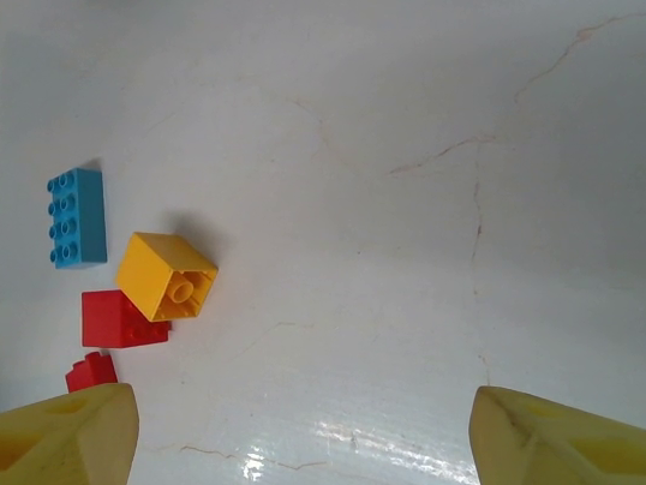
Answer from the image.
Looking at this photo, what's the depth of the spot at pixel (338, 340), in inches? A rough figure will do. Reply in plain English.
Roughly 8 inches.
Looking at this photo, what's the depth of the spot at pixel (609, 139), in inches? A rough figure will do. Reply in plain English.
About 6 inches from the camera.
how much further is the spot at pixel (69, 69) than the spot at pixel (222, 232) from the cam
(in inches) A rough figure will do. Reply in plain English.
Approximately 4 inches.
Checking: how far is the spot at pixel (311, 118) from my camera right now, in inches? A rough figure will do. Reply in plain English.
9 inches.
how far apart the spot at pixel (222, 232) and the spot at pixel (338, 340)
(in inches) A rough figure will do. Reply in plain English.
My estimate is 3 inches.
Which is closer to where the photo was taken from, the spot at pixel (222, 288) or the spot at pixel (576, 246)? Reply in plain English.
Looks like the spot at pixel (576, 246).
